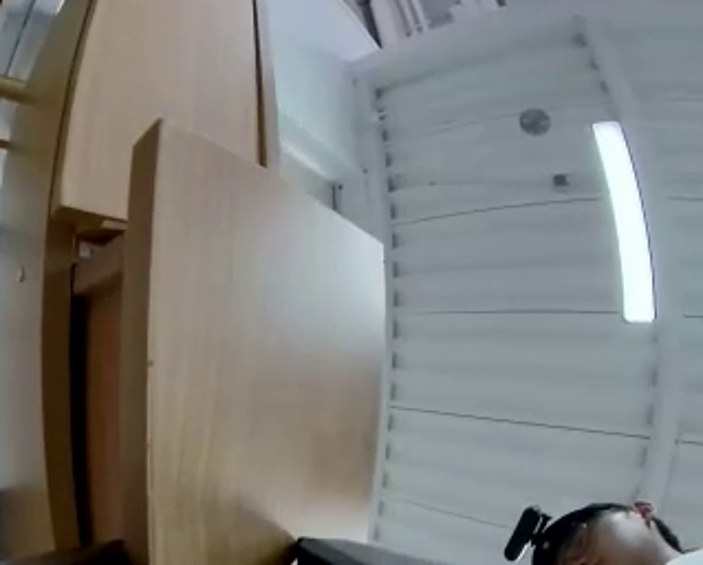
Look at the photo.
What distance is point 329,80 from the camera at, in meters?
Approx. 2.65 m.
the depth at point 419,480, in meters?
Approx. 2.44 m.
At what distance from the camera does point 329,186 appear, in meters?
Approx. 2.82 m.
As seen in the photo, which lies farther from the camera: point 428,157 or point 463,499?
Point 428,157.
